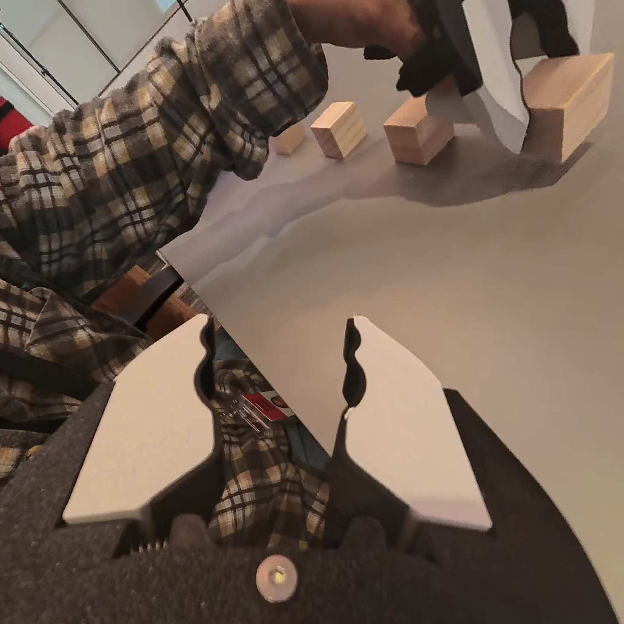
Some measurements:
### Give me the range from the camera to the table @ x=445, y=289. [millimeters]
About 248 mm

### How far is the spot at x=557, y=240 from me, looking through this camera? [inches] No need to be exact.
About 9 in

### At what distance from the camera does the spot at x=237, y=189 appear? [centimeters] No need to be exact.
About 52 cm

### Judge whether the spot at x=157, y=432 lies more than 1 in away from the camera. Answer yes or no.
Yes

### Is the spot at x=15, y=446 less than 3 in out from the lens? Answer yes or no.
No

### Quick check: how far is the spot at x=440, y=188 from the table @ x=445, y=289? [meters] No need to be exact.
About 0.11 m

